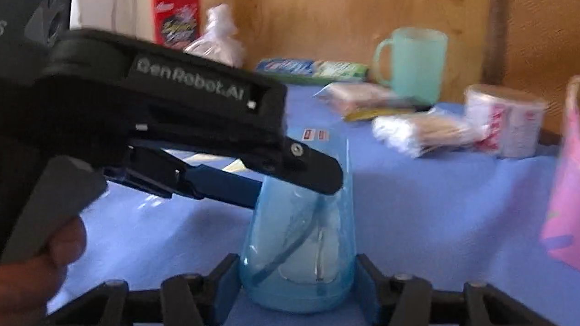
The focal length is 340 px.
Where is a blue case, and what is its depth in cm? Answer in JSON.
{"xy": [300, 253], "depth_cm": 13.2}
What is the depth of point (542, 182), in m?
0.23
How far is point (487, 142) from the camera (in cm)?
28.9
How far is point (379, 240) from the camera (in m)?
0.19
